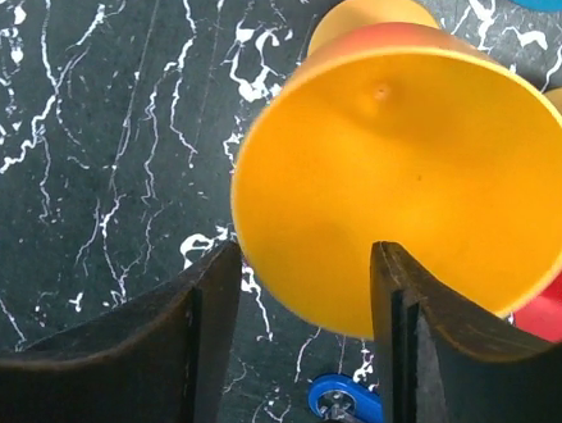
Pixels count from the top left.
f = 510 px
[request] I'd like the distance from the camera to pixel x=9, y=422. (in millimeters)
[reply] 49
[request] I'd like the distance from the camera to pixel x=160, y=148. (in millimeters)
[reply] 305
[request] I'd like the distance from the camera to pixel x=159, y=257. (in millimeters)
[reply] 337
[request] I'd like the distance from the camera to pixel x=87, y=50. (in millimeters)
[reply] 288
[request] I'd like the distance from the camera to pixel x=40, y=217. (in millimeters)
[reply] 337
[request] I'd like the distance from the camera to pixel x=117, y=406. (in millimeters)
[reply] 64
